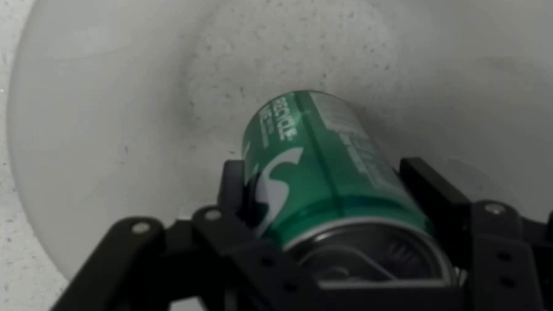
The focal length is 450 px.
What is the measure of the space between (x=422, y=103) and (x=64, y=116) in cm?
17.0

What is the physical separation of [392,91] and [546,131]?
72 millimetres

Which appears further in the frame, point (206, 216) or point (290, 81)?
point (290, 81)

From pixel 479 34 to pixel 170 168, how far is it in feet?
0.52

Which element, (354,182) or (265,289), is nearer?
(265,289)

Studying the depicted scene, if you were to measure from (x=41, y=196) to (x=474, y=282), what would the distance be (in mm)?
127

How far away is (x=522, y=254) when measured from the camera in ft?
0.33

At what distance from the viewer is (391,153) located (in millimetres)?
248

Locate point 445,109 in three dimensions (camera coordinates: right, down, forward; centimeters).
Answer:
(8.5, -2.3, 23.5)

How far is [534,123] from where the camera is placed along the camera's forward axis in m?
0.18

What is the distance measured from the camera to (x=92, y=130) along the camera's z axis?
161mm

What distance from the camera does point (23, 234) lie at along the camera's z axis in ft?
0.83

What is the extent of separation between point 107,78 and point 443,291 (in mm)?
135

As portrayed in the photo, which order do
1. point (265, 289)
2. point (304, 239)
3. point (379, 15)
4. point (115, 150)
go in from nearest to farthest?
point (265, 289) < point (304, 239) < point (115, 150) < point (379, 15)

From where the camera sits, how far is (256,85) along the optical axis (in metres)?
0.22

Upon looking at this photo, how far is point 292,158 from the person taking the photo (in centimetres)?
14.6

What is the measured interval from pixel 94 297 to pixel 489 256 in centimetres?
8.2

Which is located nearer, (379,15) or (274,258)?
(274,258)

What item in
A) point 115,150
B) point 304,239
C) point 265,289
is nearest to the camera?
point 265,289

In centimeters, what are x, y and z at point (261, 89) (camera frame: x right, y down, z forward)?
(-0.8, -3.3, 22.4)

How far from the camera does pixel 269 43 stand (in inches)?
8.44

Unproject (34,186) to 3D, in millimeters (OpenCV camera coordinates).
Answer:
(-79, 10, 142)

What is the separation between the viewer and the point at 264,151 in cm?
16.2
